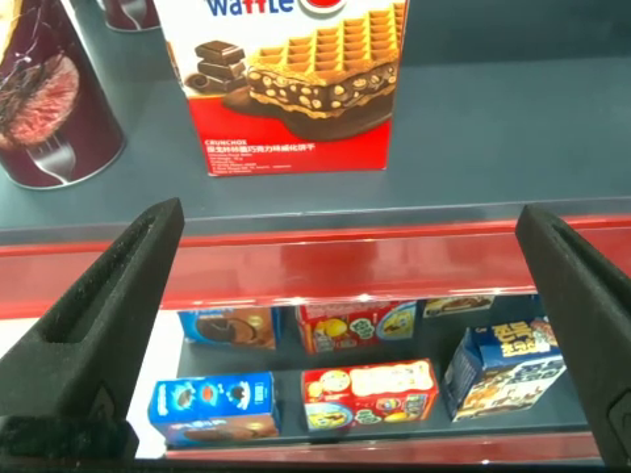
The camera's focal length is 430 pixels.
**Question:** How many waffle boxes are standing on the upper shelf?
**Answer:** Just one

**Question:** please estimate depth for the point at 431,63
Tell me briefly.
**Answer:** Maybe 29.2 centimeters.

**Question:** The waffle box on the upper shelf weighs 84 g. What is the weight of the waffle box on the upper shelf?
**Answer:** 84 g

**Question:** Camera distance of the point at 625,142? Tell me briefly.
**Answer:** The point at 625,142 sits about 23.8 centimeters away.

**Question:** Which of the point at 316,360 or the dark can near 20,97 is the shorter distance from the camera? Tell me briefly.
**Answer:** It's the dark can near 20,97.

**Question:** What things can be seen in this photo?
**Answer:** A waffle box, dark cans or cups, small snack boxes, shelves with red edges, and black gripper fingers

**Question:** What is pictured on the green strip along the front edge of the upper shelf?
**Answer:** The strip is red, not green, and has no picture.

**Question:** I'd like the distance from the camera to the point at 212,432. Tell me briefly.
**Answer:** Roughly 46.4 centimeters from the viewpoint.

